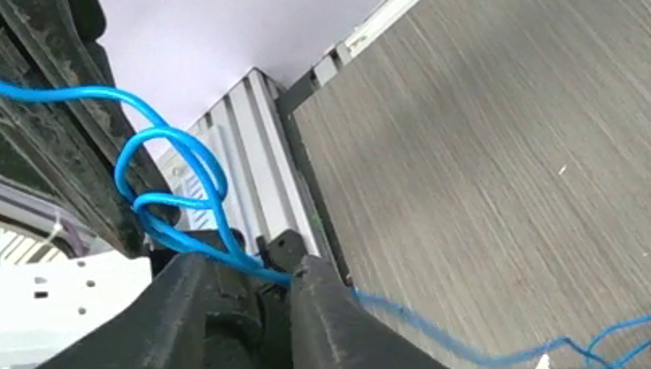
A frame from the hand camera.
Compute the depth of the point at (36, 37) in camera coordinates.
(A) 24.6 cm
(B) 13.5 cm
(B)
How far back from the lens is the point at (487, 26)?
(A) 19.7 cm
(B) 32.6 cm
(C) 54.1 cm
(C)
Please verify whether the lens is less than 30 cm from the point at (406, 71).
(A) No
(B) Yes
(A)
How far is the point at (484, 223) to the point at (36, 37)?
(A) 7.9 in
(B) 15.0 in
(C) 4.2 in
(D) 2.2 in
(B)
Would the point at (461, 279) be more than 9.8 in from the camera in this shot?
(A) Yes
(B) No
(A)
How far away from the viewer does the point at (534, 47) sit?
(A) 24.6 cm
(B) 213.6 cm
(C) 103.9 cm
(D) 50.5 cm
(D)
